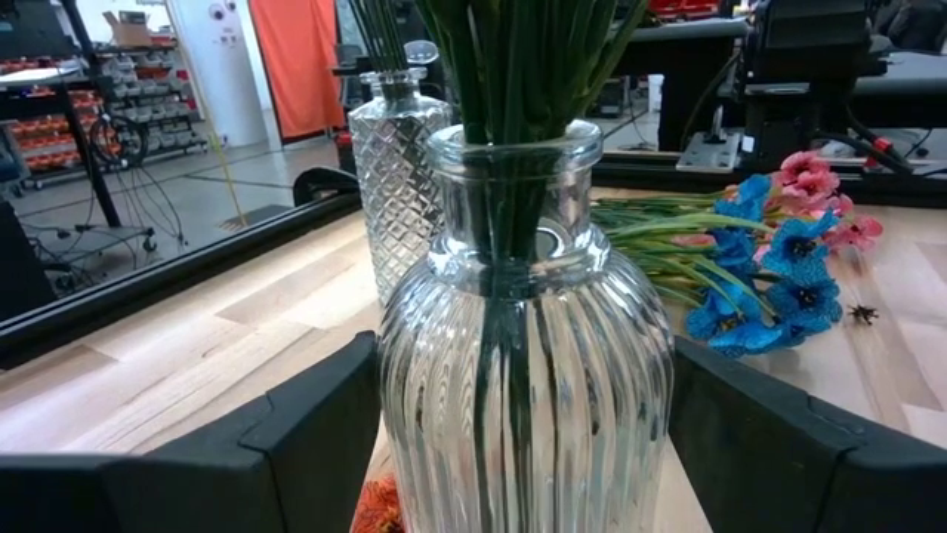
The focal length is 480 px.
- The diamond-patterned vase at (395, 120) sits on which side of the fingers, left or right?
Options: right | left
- left
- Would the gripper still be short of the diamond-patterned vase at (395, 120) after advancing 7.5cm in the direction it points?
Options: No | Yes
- Yes
